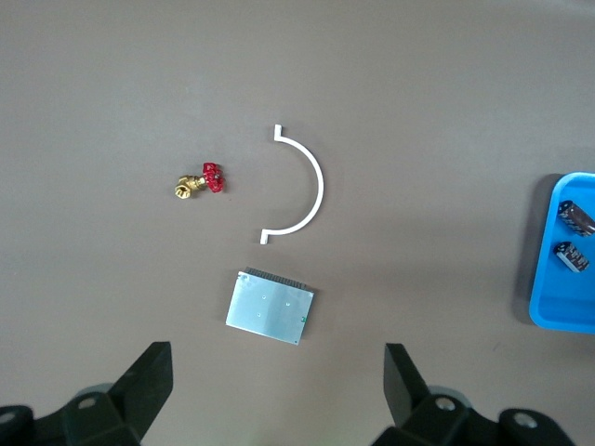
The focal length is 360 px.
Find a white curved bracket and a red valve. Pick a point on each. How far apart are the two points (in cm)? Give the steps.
White curved bracket: pixel (280, 138), depth ≈ 58.0 cm
Red valve: pixel (211, 172), depth ≈ 57.9 cm
Difference in the image plane ≈ 12.3 cm
Depth difference = 58.0 - 57.9 = 0.1 cm
Distance = √(difference in the image plane² + depth difference²) = √(12.3² + 0.1²) = 12.3 cm
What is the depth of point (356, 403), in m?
0.66
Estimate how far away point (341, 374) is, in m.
0.66
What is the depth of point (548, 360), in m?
0.64
